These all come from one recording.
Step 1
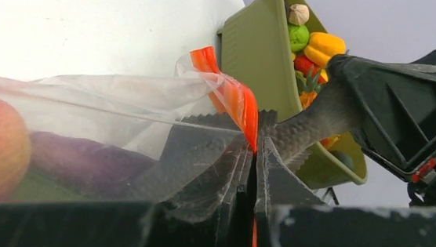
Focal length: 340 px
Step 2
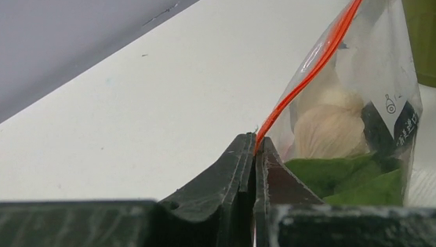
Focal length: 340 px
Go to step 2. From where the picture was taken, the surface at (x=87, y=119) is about 0.615 meters away.
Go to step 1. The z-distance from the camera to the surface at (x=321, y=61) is 0.699 meters.
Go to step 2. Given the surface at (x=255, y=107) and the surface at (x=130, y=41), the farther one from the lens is the surface at (x=130, y=41).
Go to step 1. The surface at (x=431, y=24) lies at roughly 0.693 meters from the camera.
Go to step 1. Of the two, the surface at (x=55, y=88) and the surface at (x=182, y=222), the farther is the surface at (x=55, y=88).
